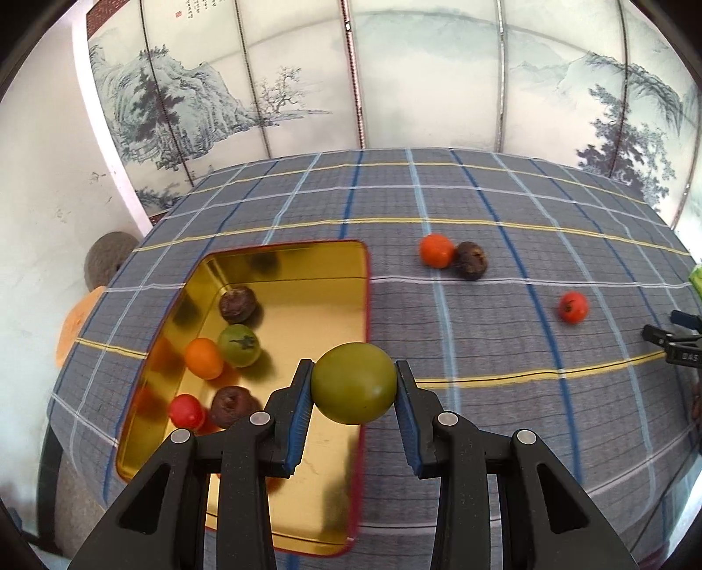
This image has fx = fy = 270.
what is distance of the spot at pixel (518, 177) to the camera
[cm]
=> 41.6 cm
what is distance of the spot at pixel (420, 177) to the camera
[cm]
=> 42.4 cm
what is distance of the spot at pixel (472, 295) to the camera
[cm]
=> 24.0 cm
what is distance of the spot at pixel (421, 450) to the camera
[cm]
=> 6.4 cm
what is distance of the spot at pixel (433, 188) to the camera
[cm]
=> 39.2 cm
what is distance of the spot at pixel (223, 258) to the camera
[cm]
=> 25.6 cm
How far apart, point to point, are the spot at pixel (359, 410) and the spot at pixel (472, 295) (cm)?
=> 18.9 cm
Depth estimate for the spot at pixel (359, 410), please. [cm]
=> 9.5 cm
